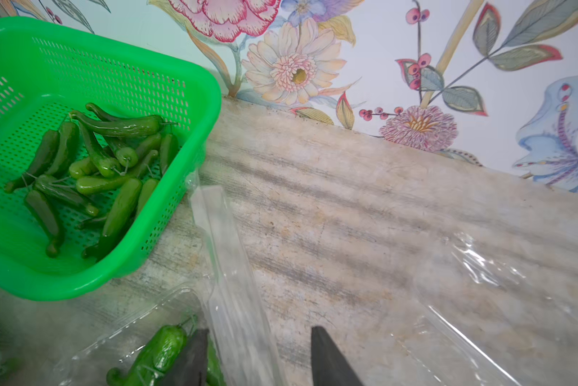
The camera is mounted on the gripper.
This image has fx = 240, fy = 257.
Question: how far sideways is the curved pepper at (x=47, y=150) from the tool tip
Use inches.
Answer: 11.1 to the left

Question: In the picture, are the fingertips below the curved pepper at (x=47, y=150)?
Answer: yes

